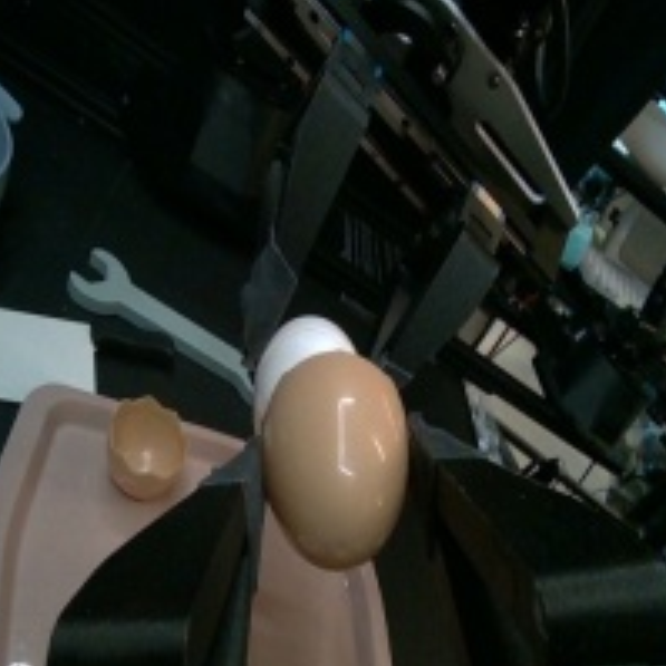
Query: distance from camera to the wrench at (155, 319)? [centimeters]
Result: The depth is 37.2 centimeters.
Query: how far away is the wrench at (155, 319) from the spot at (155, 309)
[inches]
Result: Close to 0.3 inches.
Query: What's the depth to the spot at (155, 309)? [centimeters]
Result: 37.8 centimeters, roughly.
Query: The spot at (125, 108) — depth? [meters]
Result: Around 0.503 meters.
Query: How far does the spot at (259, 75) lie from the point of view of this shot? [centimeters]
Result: Looks like 48.6 centimeters.
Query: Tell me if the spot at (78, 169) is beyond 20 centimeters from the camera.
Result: yes
